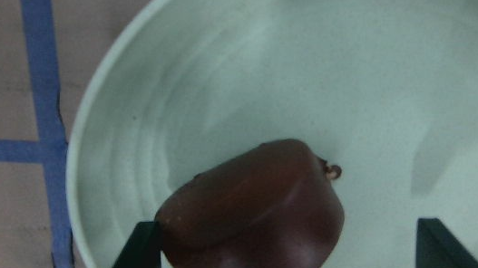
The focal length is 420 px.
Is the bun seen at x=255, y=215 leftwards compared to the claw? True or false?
true

